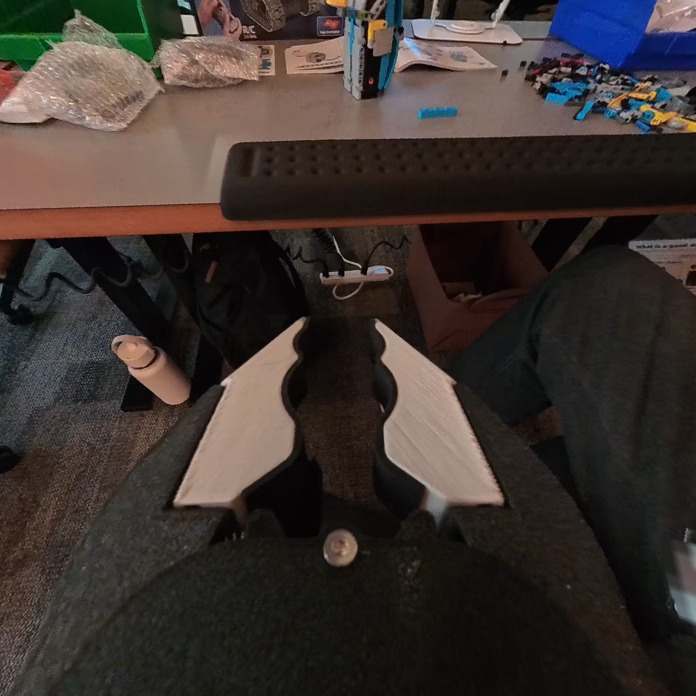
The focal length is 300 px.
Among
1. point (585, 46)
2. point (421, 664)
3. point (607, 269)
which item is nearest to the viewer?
point (421, 664)

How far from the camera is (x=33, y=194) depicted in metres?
0.288

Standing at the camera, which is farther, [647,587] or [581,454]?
[581,454]

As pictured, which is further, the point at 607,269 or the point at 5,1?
the point at 5,1

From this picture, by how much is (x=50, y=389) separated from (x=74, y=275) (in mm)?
507

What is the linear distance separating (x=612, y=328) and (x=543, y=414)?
0.690 metres

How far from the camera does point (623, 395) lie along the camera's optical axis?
0.988ft

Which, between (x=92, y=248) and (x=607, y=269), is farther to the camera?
(x=92, y=248)

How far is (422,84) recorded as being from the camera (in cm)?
49.1

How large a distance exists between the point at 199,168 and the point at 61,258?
1.337m

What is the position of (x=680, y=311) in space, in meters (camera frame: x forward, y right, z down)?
(0.326, 0.350, -0.038)

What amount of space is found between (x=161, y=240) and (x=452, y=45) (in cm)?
74.1

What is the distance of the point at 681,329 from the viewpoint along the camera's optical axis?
313 millimetres

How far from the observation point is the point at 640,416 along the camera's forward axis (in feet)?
0.945

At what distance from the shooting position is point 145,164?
0.325 m

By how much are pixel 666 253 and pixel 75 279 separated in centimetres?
178.3

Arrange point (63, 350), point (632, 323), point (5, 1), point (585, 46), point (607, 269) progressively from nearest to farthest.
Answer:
point (632, 323) < point (607, 269) < point (5, 1) < point (585, 46) < point (63, 350)

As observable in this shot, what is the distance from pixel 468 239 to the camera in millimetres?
1055

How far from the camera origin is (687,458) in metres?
0.259

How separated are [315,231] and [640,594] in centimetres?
106.5

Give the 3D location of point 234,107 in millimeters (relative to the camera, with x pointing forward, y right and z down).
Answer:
(415, -156, -328)

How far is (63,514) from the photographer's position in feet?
2.384

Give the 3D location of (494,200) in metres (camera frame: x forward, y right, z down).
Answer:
(0.305, 0.145, -0.147)
